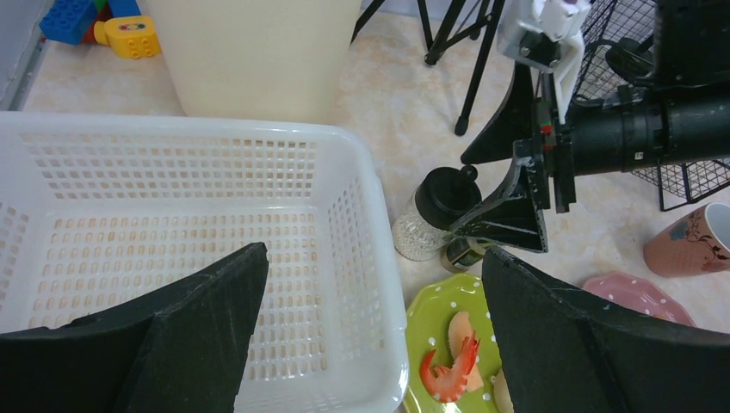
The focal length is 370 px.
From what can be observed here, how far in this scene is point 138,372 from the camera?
6.8 cm

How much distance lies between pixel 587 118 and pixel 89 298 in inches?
17.38

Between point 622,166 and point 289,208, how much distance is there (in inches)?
12.64

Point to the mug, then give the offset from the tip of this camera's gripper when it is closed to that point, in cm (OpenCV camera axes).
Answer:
(700, 242), offset (40.1, 2.4, 29.8)

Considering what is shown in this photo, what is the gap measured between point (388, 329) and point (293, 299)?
5.13 inches

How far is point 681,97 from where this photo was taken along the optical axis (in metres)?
0.233

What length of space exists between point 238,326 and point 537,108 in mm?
230

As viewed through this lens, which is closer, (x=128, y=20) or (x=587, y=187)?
(x=128, y=20)

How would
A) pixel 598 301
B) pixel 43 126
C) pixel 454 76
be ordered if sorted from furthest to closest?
pixel 454 76 > pixel 43 126 > pixel 598 301

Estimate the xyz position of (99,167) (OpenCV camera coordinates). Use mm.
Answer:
(-250, -36, 339)

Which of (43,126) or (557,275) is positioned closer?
(43,126)

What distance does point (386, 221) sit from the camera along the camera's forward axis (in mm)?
332

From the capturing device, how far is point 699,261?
0.458 metres

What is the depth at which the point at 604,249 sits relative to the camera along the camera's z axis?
20.53 inches

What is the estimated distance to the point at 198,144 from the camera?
34.3cm

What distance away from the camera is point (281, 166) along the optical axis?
385 mm

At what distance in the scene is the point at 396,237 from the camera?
0.432m

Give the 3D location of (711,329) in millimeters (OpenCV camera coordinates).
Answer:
(461, 166, 498)
